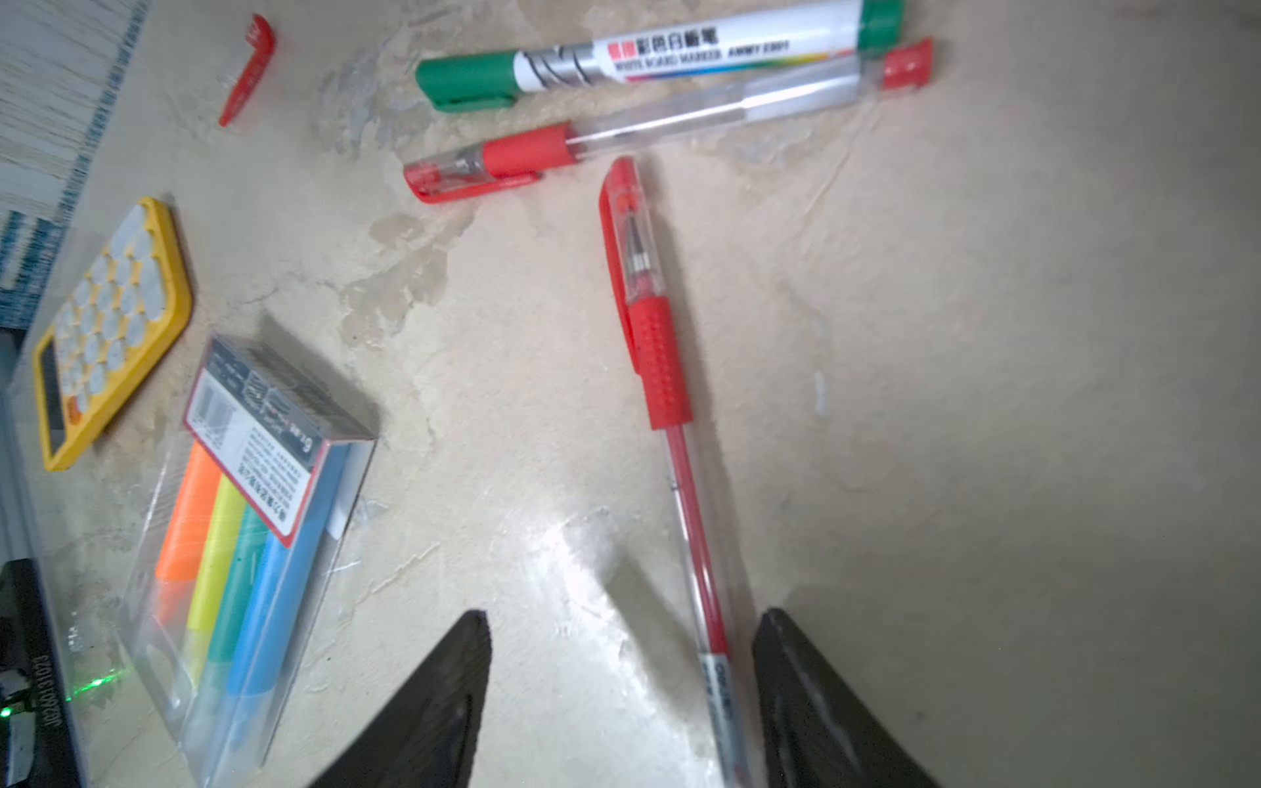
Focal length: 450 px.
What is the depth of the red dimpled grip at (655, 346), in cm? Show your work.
Physical size: about 2.9 cm
Edge pixels: (646, 298), (671, 424)
Size in pixels = sqrt((671 - 646)^2 + (424 - 298)^2) = 128 px
Depth = focal length * physical size / size in pixels = 450 * 2.9 / 128 = 10.2 cm
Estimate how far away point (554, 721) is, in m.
0.120
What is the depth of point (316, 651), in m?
0.164
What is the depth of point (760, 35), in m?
0.100
